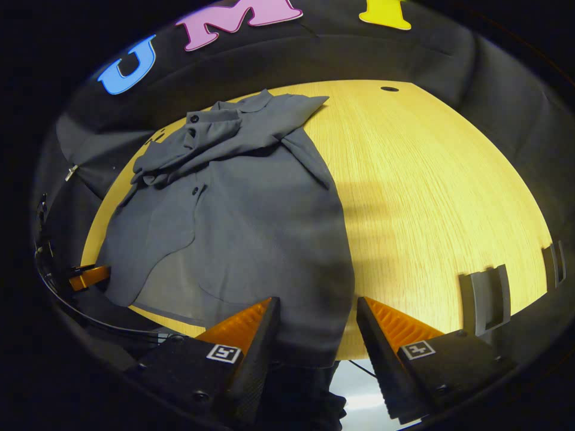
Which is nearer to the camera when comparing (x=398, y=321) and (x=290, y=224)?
(x=398, y=321)

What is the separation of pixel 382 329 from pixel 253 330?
0.076 m

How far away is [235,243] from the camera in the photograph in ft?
0.652

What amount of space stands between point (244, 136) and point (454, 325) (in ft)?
1.203

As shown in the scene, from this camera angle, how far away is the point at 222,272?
18.5 centimetres

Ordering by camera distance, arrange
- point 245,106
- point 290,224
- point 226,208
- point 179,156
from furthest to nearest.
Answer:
point 245,106 → point 179,156 → point 226,208 → point 290,224

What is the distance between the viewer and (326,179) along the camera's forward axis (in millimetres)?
210

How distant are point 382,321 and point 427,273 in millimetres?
80

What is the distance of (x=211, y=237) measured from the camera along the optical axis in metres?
0.214

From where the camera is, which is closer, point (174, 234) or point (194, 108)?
point (174, 234)

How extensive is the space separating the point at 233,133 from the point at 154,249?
0.243 metres

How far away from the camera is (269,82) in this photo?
516 millimetres

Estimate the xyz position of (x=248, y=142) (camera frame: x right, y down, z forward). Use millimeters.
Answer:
(-59, -119, 255)

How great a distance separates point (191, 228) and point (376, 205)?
0.753 ft

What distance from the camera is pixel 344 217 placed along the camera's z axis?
182 mm

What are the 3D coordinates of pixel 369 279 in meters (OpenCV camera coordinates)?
(0.069, 0.063, 0.145)

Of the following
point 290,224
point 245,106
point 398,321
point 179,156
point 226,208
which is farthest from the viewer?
point 245,106

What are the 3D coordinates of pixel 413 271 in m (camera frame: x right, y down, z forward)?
(0.109, 0.056, 0.135)

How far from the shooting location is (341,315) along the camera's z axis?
5.21 inches

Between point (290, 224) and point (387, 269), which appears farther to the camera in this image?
point (290, 224)

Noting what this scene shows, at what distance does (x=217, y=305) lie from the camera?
0.165 metres

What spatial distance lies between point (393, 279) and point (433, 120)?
36.8cm

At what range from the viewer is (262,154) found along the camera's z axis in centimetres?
27.4
